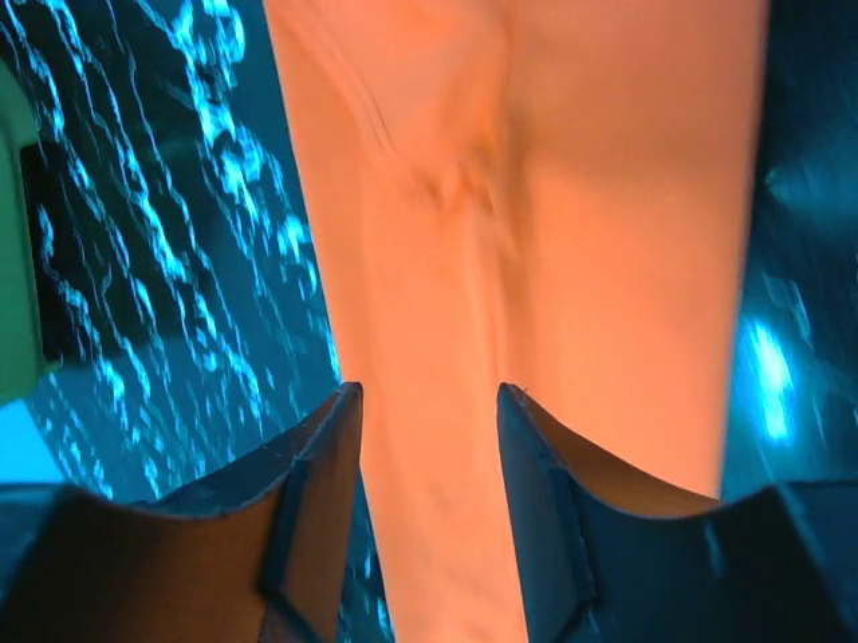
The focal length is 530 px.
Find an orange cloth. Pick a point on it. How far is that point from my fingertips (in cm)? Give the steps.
Where the fingertips would meet: pixel (428, 395), depth ≈ 14.9 cm
Orange cloth: pixel (526, 170), depth ≈ 22.0 cm
Ahead = object depth - fingertip depth = 22.0 - 14.9 = 7.1 cm
Right of the fingertips ≈ 4.0 cm
Down from the fingertips ≈ -8.5 cm
Total distance = √(ahead² + right² + down²) = √(7.1² + 4.0² + (-8.5)²) = 11.8 cm
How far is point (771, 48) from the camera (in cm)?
17.4
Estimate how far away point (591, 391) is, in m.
0.248
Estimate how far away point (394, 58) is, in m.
0.228
